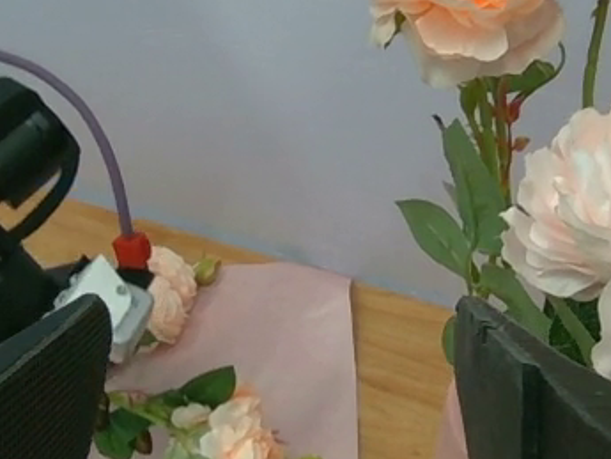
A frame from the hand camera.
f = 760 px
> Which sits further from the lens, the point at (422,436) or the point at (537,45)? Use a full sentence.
Of the point at (537,45) and the point at (422,436), the more distant from the viewpoint is the point at (422,436).
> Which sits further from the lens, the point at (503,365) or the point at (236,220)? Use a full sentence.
Of the point at (236,220) and the point at (503,365), the more distant from the viewpoint is the point at (236,220).
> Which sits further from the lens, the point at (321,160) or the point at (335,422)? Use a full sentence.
Of the point at (335,422) and the point at (321,160), the more distant from the viewpoint is the point at (321,160).
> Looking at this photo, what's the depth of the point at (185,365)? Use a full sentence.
Measured from the camera, the point at (185,365) is 69.6 centimetres away.
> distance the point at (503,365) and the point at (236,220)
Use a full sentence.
The distance of the point at (503,365) from the point at (236,220) is about 72.6 centimetres.
